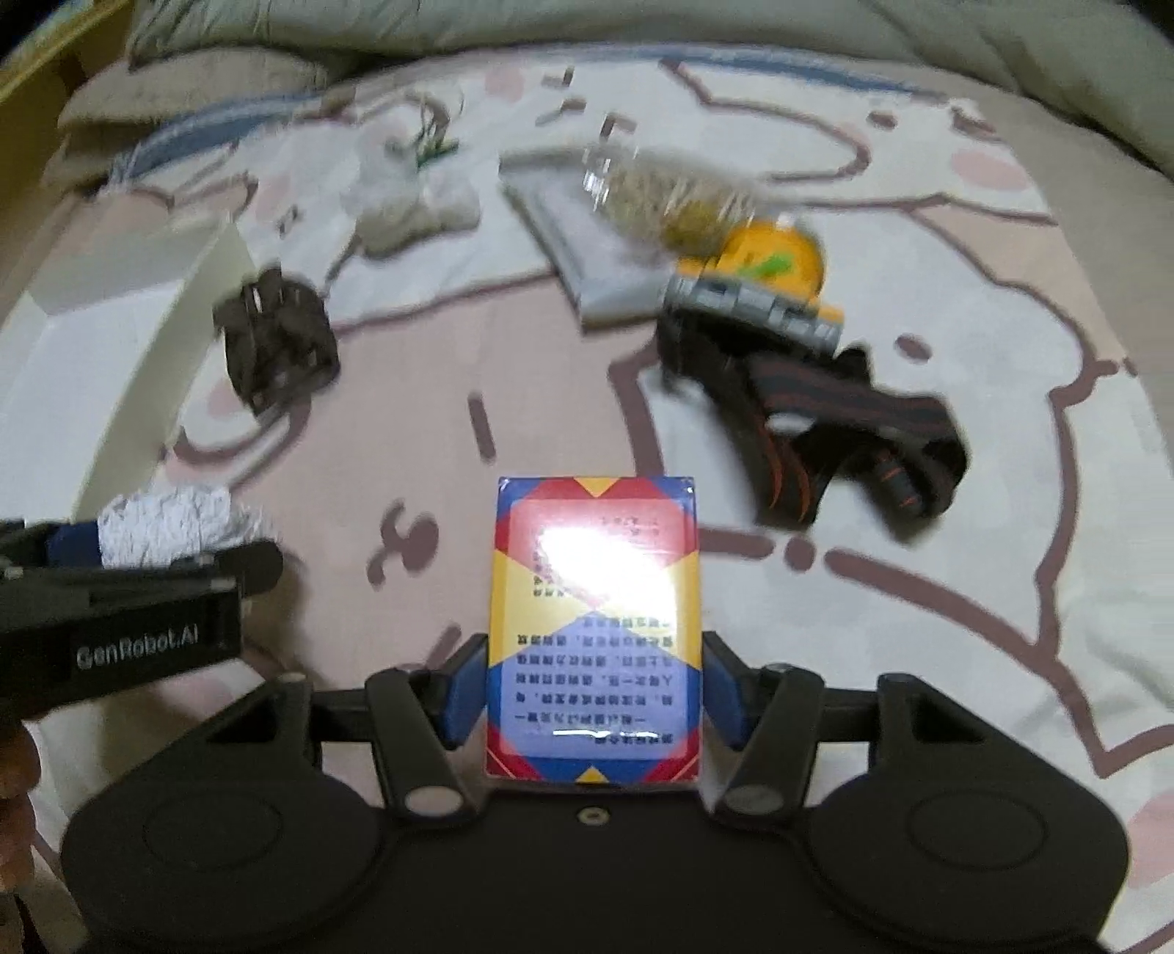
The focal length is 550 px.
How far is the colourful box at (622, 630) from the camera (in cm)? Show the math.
Real size ≈ 5.3 cm
Endpoints: (490, 627), (700, 632)
Size in the image = √((700 - 490)² + (632 - 627)²) = 210 px
Distance from the camera = focal length × real size / size in the image = 550 × 5.3 / 210 = 13.9 cm
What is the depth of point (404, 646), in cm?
19.2
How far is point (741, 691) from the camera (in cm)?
10.1
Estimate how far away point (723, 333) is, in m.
0.199
